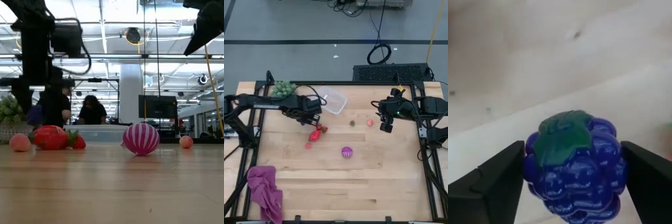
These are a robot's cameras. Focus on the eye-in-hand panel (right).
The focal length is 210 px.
Query: How far is the fingertip position from the blue-purple berry at pixel (573, 169)? Reply in plain English.
Result: The blue-purple berry at pixel (573, 169) sits 30 millimeters from the gripper's fingertips.
